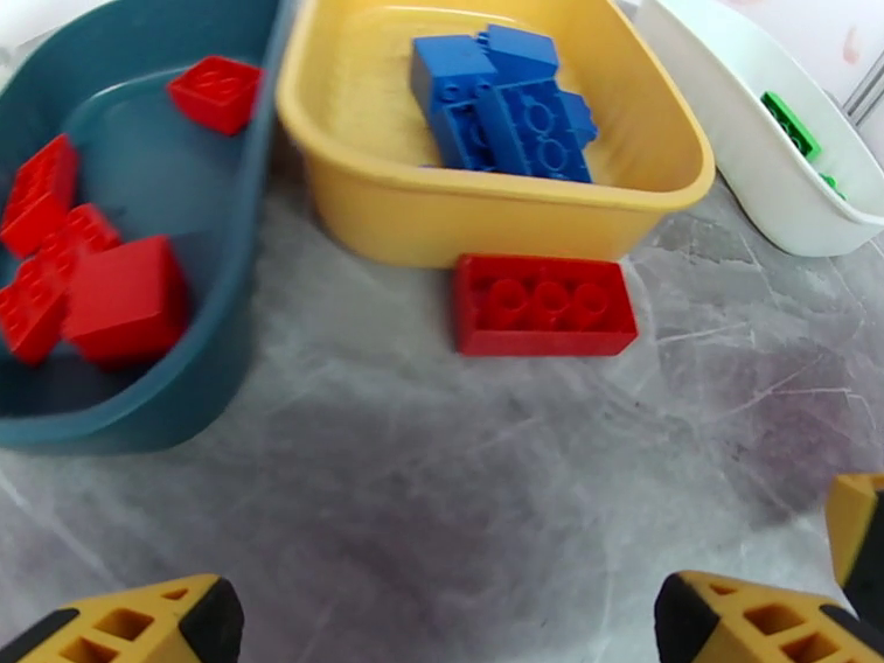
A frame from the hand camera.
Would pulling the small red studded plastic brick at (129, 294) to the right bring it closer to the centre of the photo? yes
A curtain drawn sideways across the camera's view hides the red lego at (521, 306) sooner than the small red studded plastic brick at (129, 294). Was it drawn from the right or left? right
